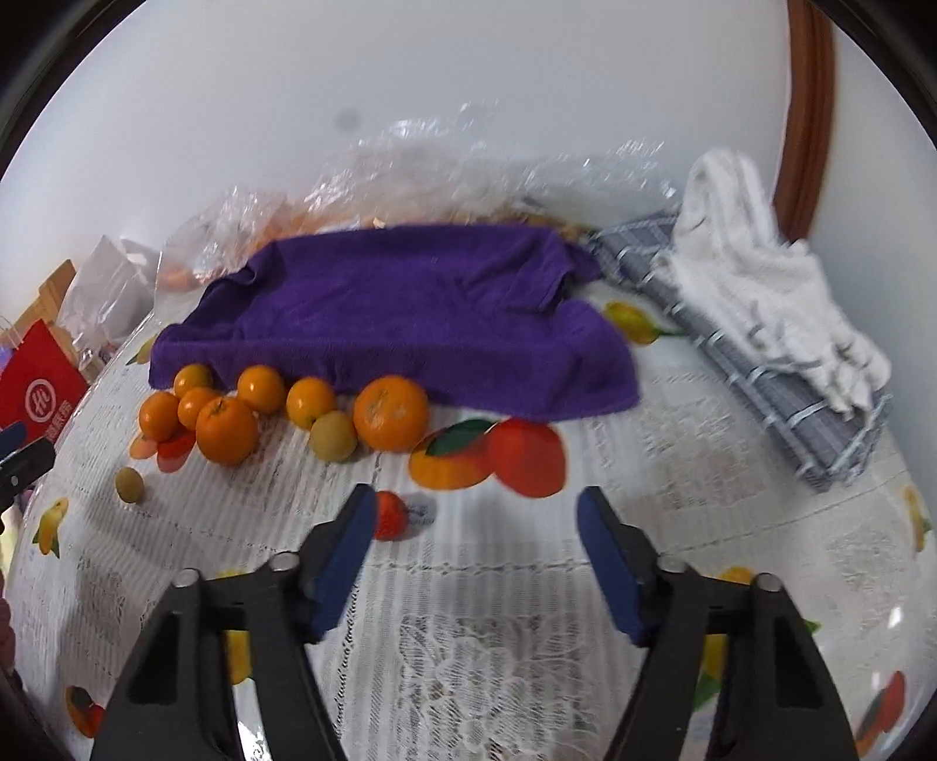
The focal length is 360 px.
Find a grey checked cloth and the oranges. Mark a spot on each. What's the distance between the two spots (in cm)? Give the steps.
Grey checked cloth: at (779, 404), depth ≈ 17.1 cm
Oranges: at (390, 413), depth ≈ 17.5 cm
Offset in the image plane ≈ 23.8 cm
Depth offset = 17.5 - 17.1 = 0.4 cm
Total distance = √(offset in the image plane² + depth offset²) = √(23.8² + 0.4²) = 23.8 cm
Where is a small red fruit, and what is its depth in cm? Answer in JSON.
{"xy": [391, 516], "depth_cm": 14.9}
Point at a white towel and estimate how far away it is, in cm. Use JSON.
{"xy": [756, 281], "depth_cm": 20.6}
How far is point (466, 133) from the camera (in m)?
0.32
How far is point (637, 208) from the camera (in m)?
0.34
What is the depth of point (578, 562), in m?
0.14
